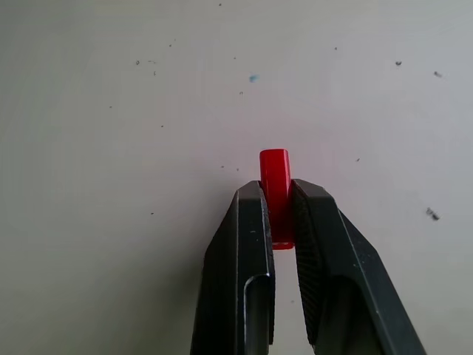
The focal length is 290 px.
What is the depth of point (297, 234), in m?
0.082
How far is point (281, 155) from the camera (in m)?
0.094
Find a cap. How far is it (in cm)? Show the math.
Pixel: (276, 178)
Opposite edges: (273, 148), (282, 249)
Apparent size = sqrt((282 - 273)^2 + (249 - 148)^2) = 101 px
Real size ≈ 3.2 cm
Depth = focal length * real size / apparent size = 290 * 3.2 / 101 = 9.2 cm
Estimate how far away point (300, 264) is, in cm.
7.7
